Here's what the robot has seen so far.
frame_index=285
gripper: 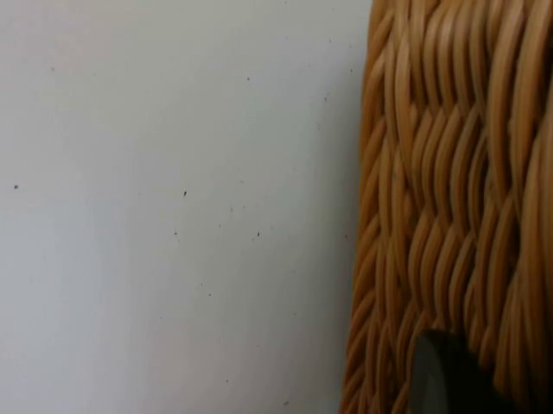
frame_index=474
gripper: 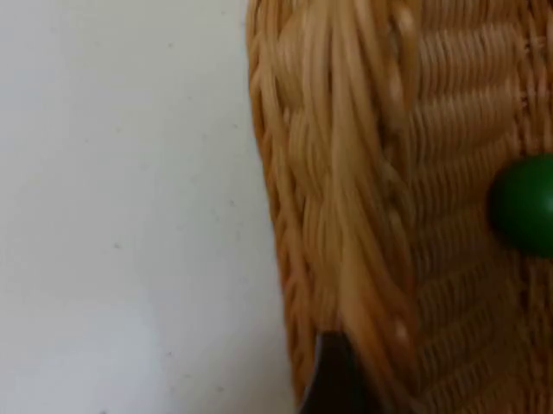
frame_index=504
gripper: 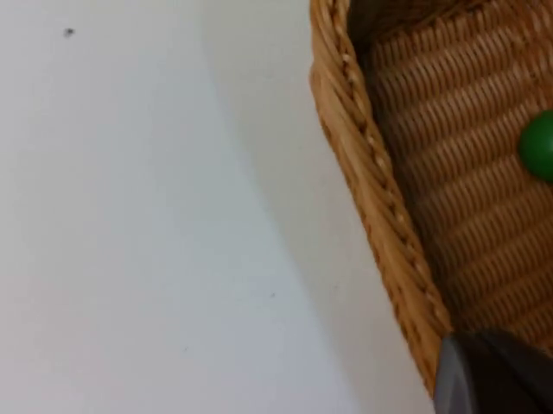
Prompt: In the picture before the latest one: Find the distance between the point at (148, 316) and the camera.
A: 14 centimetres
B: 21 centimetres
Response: A

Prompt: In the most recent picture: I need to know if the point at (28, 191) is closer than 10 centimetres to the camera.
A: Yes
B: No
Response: B

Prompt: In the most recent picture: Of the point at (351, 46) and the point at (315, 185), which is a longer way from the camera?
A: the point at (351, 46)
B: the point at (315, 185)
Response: B

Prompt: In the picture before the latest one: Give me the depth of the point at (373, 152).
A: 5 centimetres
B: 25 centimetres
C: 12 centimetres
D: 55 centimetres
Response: C

